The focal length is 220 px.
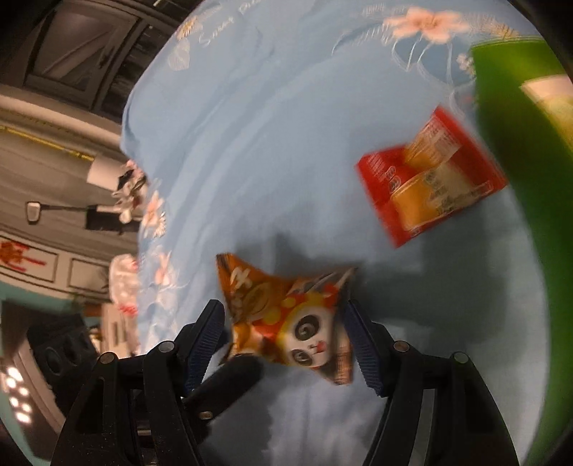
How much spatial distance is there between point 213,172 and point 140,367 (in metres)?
0.27

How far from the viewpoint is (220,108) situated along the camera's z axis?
1.091ft

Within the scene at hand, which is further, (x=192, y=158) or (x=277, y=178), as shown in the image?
(x=192, y=158)

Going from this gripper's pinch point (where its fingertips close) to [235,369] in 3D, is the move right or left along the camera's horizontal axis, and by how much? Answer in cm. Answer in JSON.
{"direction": "left", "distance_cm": 2.4}

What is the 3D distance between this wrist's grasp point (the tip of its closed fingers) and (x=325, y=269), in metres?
0.04

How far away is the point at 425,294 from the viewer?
0.10m

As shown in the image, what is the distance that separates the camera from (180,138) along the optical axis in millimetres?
437

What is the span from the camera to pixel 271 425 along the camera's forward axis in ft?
0.45

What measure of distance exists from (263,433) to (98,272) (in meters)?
2.44

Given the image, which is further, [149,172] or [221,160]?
[149,172]

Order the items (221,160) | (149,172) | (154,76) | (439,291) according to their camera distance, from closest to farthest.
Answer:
1. (439,291)
2. (221,160)
3. (154,76)
4. (149,172)

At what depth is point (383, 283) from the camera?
0.390ft

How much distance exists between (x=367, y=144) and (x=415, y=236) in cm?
8.0

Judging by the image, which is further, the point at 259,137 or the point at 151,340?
the point at 151,340

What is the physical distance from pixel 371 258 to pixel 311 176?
0.09 m

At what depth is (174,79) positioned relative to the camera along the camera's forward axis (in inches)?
13.70

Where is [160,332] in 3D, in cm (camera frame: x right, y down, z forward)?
(-19.7, 13.8, 29.2)

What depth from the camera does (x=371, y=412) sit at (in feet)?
0.32

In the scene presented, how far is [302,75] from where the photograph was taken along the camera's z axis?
0.21 m

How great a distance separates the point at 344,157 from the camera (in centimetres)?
15.6

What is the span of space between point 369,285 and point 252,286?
0.225 feet

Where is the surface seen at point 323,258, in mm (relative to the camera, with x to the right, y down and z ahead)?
(26, 9, 150)

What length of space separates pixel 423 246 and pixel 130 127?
0.69m

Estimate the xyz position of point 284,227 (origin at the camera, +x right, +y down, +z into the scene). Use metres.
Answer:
(-0.001, -0.014, 0.180)

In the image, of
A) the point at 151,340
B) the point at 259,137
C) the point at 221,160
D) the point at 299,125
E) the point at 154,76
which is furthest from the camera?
the point at 154,76

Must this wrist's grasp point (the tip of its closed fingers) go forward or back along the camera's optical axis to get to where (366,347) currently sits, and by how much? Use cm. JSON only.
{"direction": "back", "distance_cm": 5.0}

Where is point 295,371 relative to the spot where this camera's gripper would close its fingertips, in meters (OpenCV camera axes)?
(0.007, 0.054, 0.012)
